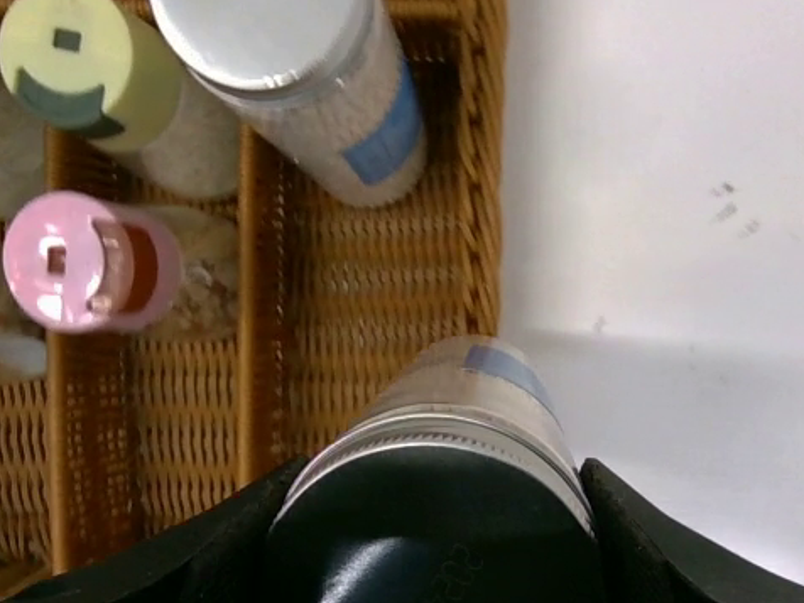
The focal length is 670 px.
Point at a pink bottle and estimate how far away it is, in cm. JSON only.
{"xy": [93, 264], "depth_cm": 22.1}
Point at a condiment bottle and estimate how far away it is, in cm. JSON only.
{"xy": [81, 61], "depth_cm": 21.4}
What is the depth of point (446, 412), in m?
0.117
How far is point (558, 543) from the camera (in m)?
0.101
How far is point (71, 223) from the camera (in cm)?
21.9
